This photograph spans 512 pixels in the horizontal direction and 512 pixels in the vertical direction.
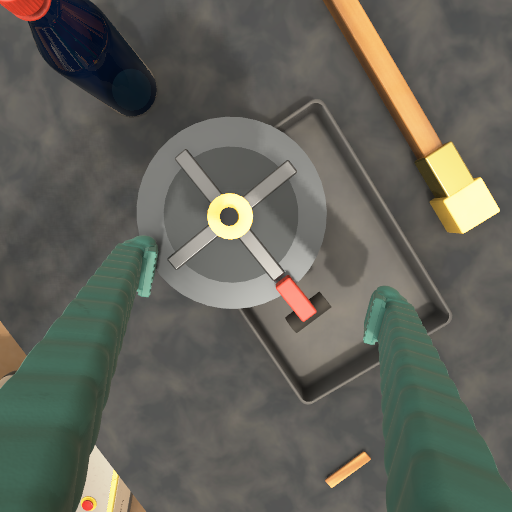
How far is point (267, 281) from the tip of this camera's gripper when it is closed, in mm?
7

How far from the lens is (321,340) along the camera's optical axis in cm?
37.3

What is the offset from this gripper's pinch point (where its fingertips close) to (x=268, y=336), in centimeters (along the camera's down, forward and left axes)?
(6.3, 7.0, -0.9)

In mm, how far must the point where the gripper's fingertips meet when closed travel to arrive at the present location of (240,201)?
78

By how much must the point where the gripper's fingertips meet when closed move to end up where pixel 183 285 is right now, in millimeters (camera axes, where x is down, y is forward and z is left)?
(0, 3, 72)

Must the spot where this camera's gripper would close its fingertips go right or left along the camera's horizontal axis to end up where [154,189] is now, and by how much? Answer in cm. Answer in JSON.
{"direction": "left", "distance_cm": 9.5}

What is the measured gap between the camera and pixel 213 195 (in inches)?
11.44

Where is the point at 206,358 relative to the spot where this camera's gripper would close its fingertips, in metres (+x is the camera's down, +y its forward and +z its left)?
(0.092, 0.083, 0.063)

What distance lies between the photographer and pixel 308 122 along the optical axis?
0.34 meters

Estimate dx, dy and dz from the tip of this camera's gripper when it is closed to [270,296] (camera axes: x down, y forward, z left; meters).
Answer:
(0.010, 0.002, -0.008)

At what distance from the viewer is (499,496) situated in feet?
0.25

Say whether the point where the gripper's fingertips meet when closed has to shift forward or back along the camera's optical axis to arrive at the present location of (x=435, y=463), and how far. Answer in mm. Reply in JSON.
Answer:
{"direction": "back", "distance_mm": 218}

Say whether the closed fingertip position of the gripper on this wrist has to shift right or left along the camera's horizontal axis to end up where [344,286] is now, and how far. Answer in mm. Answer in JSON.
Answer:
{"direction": "right", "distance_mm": 92}

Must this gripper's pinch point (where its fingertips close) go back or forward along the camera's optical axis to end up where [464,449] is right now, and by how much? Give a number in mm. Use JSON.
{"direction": "back", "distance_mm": 210}

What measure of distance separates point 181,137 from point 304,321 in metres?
0.20

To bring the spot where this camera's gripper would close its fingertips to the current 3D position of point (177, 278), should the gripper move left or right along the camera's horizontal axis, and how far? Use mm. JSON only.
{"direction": "left", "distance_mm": 77}

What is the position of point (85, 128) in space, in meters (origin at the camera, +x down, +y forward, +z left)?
(-0.136, 0.354, 0.182)

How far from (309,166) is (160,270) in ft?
0.53

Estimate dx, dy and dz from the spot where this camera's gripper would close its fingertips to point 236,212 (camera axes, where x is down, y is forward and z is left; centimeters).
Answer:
(-6.4, -2.2, 2.2)
